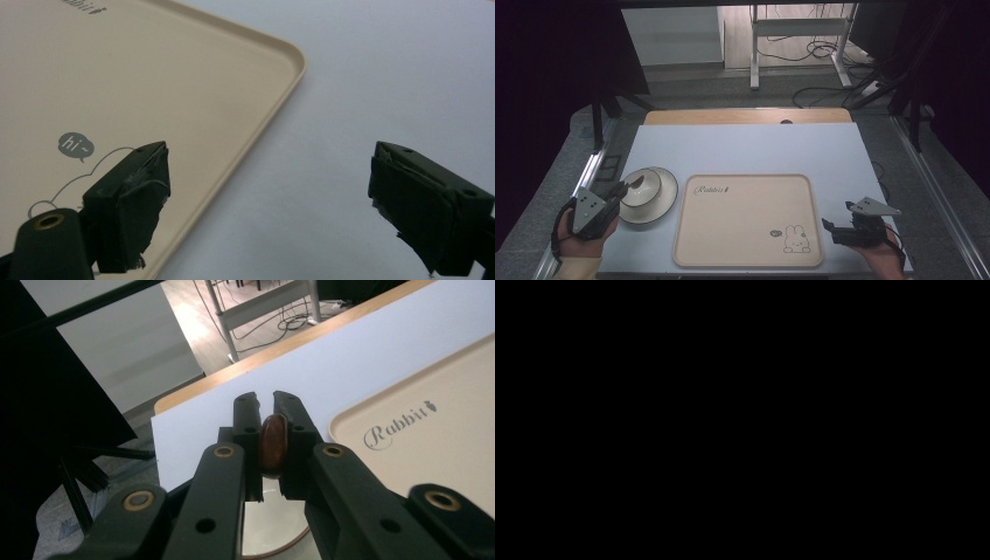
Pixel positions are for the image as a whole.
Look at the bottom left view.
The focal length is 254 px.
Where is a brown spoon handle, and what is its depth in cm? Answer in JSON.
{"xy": [272, 443], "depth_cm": 8.7}
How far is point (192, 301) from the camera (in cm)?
408.7
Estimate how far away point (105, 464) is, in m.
1.46
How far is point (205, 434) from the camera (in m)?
0.38
